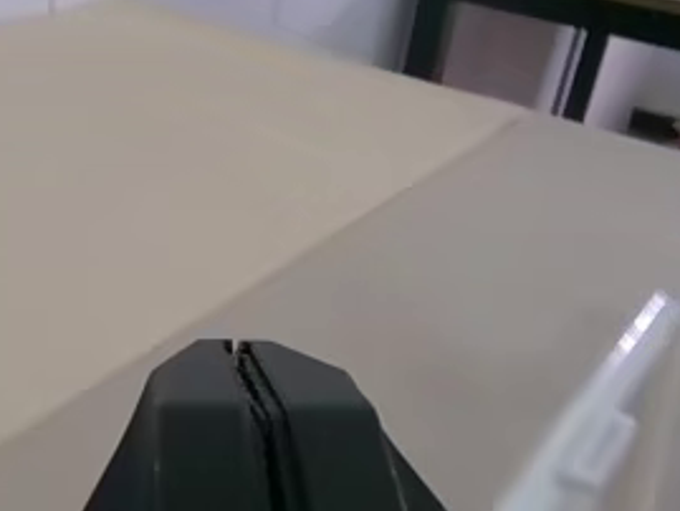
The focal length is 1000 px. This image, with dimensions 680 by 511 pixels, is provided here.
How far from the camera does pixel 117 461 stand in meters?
0.072

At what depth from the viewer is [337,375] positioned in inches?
3.30

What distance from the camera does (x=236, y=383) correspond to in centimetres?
8.1

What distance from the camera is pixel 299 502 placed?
0.068m

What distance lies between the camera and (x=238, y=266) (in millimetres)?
438

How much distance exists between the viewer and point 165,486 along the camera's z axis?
67mm

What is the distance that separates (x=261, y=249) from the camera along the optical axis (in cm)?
45.9

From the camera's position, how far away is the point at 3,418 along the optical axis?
311mm

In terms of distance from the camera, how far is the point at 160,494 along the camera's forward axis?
0.066 meters
